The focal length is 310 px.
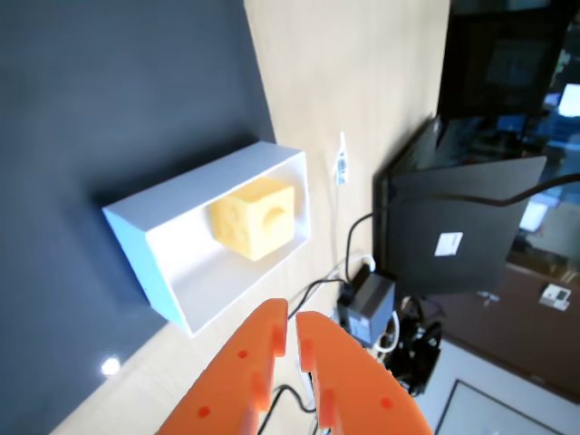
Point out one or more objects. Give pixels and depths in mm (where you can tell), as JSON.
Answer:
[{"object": "monitor", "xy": [471, 218]}, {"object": "box", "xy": [136, 229], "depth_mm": 172}, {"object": "block", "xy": [254, 218]}, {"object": "power adapter", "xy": [372, 299], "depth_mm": 502}]

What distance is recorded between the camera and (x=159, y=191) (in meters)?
0.207

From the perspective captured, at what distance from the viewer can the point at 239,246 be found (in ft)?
0.803

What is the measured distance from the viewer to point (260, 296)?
338 millimetres

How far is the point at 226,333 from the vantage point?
0.312m

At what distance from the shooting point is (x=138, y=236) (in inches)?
6.94
